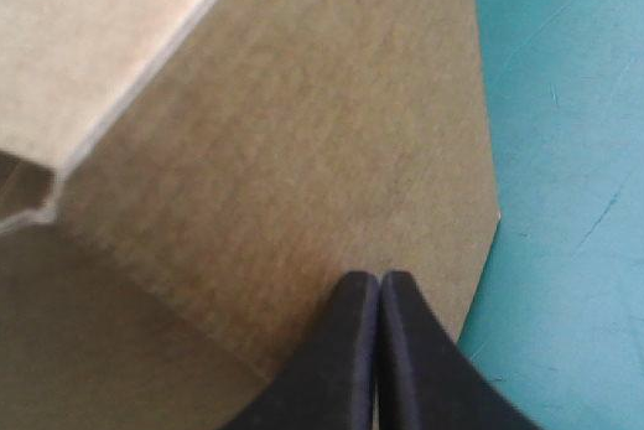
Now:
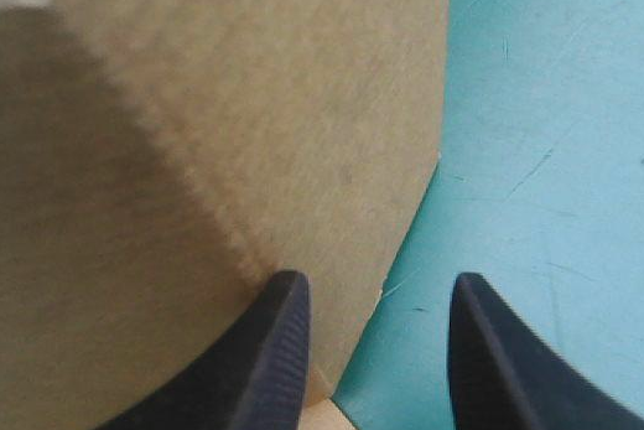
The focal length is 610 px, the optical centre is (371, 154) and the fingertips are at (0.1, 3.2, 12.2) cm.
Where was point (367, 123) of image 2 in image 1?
[404, 214]
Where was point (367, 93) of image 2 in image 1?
[399, 188]
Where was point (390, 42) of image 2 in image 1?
[418, 135]
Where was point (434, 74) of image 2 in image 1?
[476, 145]
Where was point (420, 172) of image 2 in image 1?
[477, 239]
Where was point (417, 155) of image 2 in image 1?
[471, 224]
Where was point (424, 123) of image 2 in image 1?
[473, 193]
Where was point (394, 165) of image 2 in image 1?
[444, 242]
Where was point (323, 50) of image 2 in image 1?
[341, 167]
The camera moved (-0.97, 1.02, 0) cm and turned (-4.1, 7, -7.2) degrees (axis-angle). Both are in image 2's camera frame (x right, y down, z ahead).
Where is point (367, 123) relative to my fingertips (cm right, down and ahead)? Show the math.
Match in image 1: (404, 214)
Lens distortion: small
With the camera's turn undone = (404, 214) rotated by (4.1, -7, 7.2) degrees = (325, 169)
Parallax in y = 169 − 123 = 46 px
Pixels from centre = 169 − 154 = 15 px
Depth = (focal length × move down − pixels from centre × move ahead) ÷ parallax = (610 × 1.02 − 15 × 0) ÷ 46 = (622.2 − 0) ÷ 46 = 622.2 ÷ 46 = 13.5 cm
Right of the camera = (x − centre x) × depth ÷ focal length = (367 − 371) × 13.5 ÷ 610 = -0.1 cm
Down from the camera = (y − centre y) × depth ÷ focal length = (123 − 154) × 13.5 ÷ 610 = -0.7 cm
Offset = (right, down, depth) − fingertips = (-0.1, -0.7, 13.5) − (0.1, 3.2, 12.2) = (-0.2, -3.9, 1.3) cm
Would the fingertips close on that exact spot? no
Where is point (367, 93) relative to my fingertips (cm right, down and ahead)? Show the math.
Match in image 1: (399, 188)
Lens distortion: small
With the camera's turn undone = (399, 188) rotated by (4.1, -7, 7.2) degrees = (323, 143)
Parallax in y = 143 − 93 = 50 px
Pixels from centre = 143 − 154 = -11 px
Depth = (focal length × move down − pixels from centre × move ahead) ÷ parallax = (610 × 1.02 − (-11) × 0) ÷ 50 = (622.2 − 0) ÷ 50 = 622.2 ÷ 50 = 12.4 cm
Right of the camera = (x − centre x) × depth ÷ focal length = (367 − 371) × 12.4 ÷ 610 = -0.1 cm
Down from the camera = (y − centre y) × depth ÷ focal length = (93 − 154) × 12.4 ÷ 610 = -1.2 cm
Offset = (right, down, depth) − fingertips = (-0.1, -1.2, 12.4) − (0.1, 3.2, 12.2) = (-0.2, -4.4, 0.2) cm
Would the fingertips close on that exact spot? no
